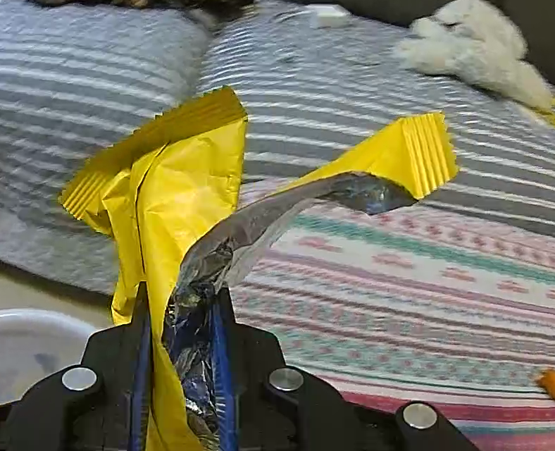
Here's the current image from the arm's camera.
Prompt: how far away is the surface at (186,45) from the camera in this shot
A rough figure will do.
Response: about 53cm

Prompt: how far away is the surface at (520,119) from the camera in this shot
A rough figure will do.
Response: about 56cm

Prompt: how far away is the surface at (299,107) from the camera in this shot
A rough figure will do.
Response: about 45cm

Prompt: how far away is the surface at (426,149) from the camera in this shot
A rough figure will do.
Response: about 10cm

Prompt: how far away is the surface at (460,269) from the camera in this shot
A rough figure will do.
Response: about 39cm

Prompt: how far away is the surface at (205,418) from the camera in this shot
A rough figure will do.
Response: about 9cm

